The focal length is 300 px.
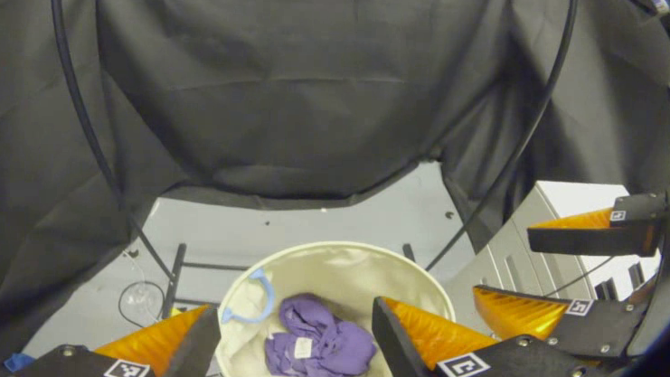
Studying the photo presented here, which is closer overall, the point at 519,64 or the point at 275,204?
the point at 519,64

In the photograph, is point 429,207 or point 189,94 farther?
point 429,207

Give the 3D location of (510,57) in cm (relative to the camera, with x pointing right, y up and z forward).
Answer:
(74.0, 55.8, 89.2)

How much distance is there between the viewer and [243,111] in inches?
36.89

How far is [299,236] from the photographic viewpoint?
45.17 inches

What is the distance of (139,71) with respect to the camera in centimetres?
75.0

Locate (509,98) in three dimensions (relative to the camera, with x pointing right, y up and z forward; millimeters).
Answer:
(732, 381, 971)

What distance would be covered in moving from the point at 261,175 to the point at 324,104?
1.406ft

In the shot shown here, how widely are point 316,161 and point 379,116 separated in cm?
32.2

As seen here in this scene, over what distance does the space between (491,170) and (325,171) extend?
0.724 m

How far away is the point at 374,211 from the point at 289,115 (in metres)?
0.599

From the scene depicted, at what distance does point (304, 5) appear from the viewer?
0.704 meters

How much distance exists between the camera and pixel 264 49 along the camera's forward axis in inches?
30.89

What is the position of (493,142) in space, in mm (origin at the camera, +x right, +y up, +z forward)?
(691, 202, 1099)

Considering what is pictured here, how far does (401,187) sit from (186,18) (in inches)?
47.08

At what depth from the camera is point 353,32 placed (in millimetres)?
787

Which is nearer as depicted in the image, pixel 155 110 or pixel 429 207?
pixel 155 110

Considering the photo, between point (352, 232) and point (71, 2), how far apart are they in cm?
145.3

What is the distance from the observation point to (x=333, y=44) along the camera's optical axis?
80.9 cm

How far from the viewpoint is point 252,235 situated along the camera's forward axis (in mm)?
1122

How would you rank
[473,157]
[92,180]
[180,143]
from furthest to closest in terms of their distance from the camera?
[473,157] > [180,143] > [92,180]

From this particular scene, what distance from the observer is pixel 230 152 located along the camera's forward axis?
1.061m

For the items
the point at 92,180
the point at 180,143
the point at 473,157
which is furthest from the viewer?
the point at 473,157
